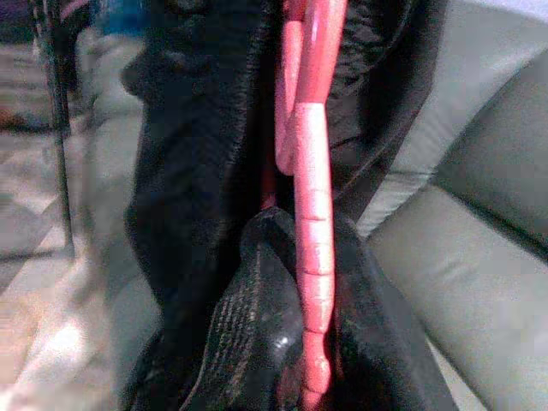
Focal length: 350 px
What's the depth to the pink bar seen at 312,223? Give it in cm.
6.4 cm
